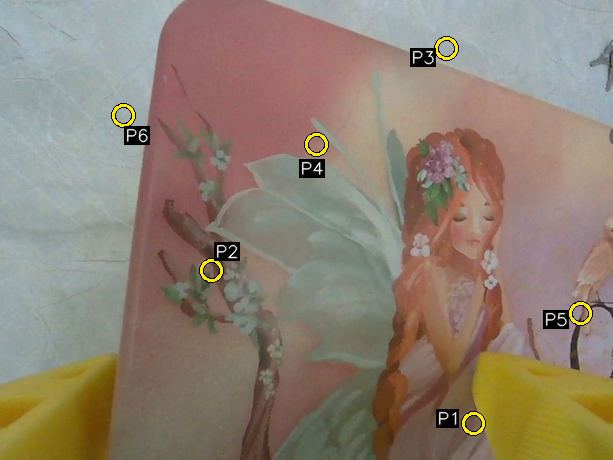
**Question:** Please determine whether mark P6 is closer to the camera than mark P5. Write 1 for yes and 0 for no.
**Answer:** 0

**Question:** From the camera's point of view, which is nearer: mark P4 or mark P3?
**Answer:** Mark P4

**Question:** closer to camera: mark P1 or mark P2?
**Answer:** Mark P2

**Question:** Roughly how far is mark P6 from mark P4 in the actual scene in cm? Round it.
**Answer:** About 10 cm

